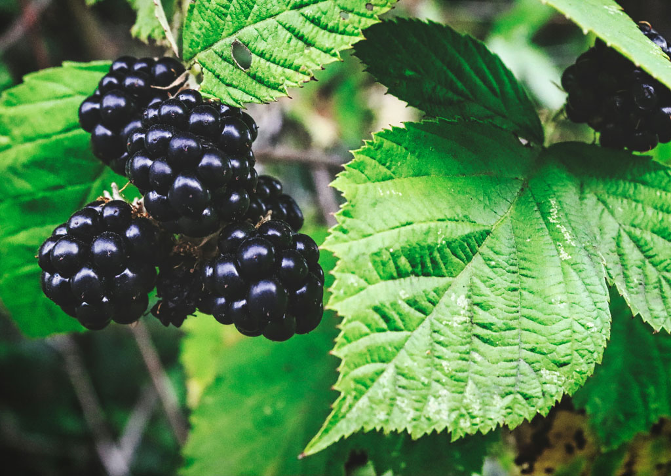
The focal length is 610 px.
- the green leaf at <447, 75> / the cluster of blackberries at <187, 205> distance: 58 millimeters
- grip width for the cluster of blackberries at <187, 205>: 50 millimeters
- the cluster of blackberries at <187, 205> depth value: 94 millimeters
